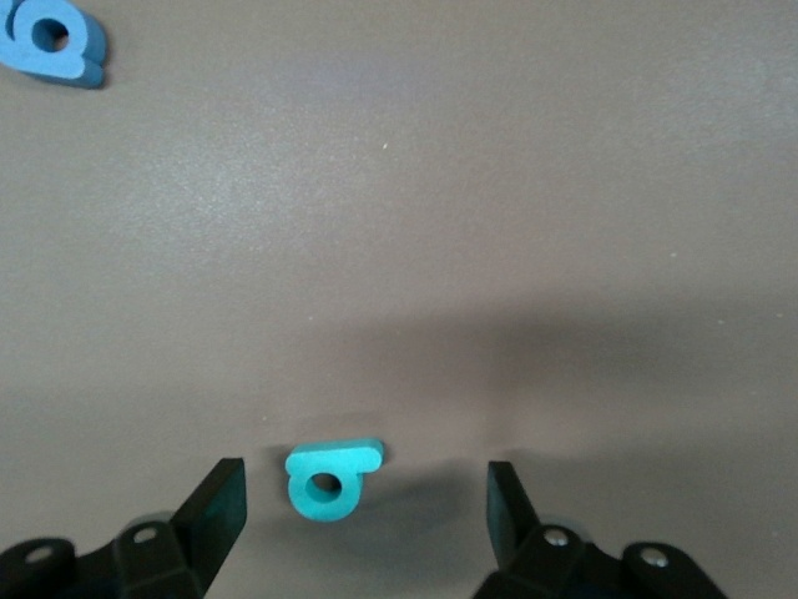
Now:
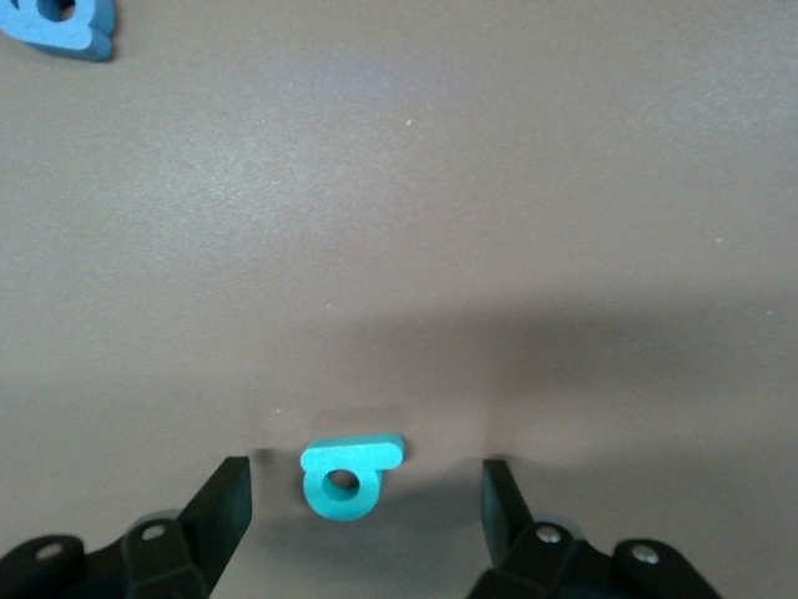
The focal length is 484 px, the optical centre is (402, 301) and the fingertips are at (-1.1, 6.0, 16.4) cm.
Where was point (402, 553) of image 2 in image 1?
[383, 551]
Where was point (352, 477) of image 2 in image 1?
[335, 480]
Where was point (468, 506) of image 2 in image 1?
[445, 505]
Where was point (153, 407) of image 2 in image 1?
[145, 415]
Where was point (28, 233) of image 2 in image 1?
[22, 251]
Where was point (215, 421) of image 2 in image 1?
[205, 428]
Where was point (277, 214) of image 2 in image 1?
[261, 231]
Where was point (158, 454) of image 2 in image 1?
[150, 460]
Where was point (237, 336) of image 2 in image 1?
[225, 347]
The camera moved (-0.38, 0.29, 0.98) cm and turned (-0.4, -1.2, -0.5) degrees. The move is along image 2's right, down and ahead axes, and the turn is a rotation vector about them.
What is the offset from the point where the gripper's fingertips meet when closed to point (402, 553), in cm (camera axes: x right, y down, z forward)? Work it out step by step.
Match in image 1: (383, 551)
Lens distortion: small
With the camera's turn undone = (383, 551) rotated by (0.4, 1.2, 0.5) degrees = (391, 546)
Parallax in x = 391 - 402 = -11 px
Pixels from centre = 391 - 402 = -11 px
Depth = (focal length × move right - pixels from centre × move ahead) / parallax = (484 × (-0.38) - (-11) × 0.98) / (-11) = (-183.92 - (-10.78)) / (-11) = -173.14 / (-11) = 15.7 cm
Right of the camera = (x - centre x) × depth / focal length = (402 - 402) × 15.7 / 484 = 0.0 cm
Down from the camera = (y - centre y) × depth / focal length = (553 - 301) × 15.7 / 484 = 8.2 cm
Offset = (right, down, depth) - fingertips = (0.0, 8.2, 15.7) - (-1.1, 6.0, 16.4) = (1.1, 2.2, -0.7) cm
Between the fingers? no
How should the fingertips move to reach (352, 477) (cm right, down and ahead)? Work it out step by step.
Match in image 1: (335, 480)
Lens distortion: small
With the camera's turn undone = (335, 480) rotated by (0.4, 1.2, 0.5) degrees = (344, 475)
Parallax in x = 344 - 352 = -8 px, too small to triangulate
Estimated depth ≈ 15.7 cm
Right of the camera = (x - centre x) × depth / focal length = (352 - 402) × 15.7 / 484 = -1.6 cm
Down from the camera = (y - centre y) × depth / focal length = (477 - 301) × 15.7 / 484 = 5.7 cm
Offset = (right, down, depth) - fingertips = (-1.6, 5.7, 15.7) - (-1.1, 6.0, 16.4) = (-0.5, -0.3, -0.7) cm
Between the fingers? yes
